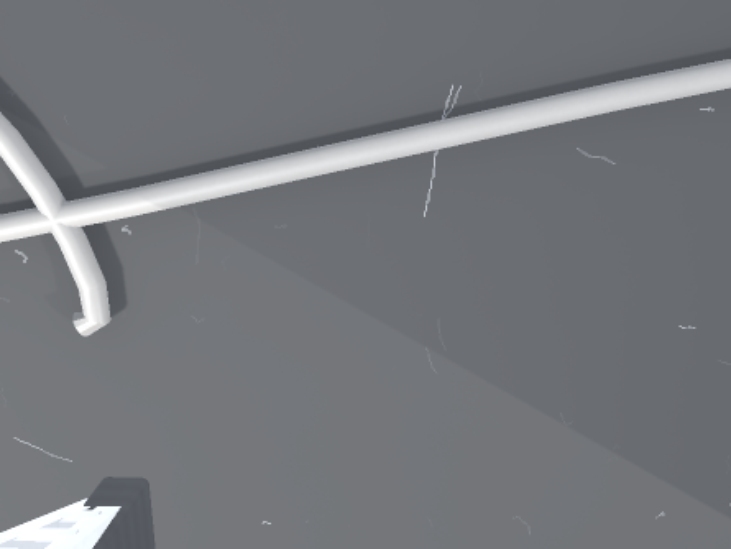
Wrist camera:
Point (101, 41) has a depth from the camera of 224 mm.
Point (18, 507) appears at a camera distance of 257 mm.
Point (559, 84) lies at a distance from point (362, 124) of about 38 mm.
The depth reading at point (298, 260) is 232 mm.
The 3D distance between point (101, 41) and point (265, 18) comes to 31 mm.
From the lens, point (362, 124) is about 222 mm away.
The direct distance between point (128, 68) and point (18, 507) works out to 99 mm.
